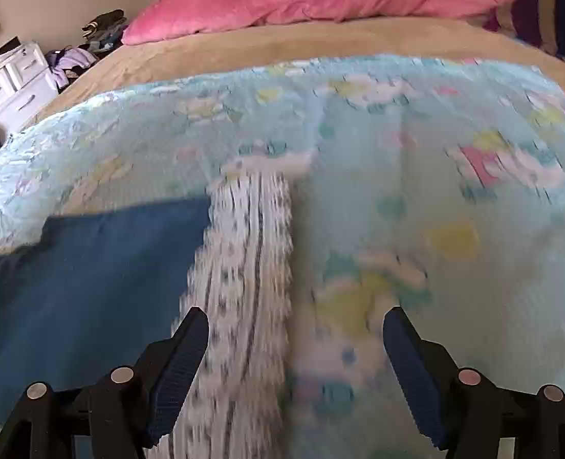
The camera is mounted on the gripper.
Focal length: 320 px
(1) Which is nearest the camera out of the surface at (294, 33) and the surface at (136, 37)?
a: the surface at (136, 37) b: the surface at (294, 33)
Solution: b
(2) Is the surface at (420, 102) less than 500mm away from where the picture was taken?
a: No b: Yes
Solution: b
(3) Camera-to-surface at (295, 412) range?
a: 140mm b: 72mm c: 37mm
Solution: a
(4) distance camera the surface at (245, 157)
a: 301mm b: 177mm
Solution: a
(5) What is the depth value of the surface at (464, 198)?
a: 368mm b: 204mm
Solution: b
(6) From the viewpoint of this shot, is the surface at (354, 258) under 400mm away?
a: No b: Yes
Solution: b
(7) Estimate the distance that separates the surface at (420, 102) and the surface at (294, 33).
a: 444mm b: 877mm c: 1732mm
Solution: a
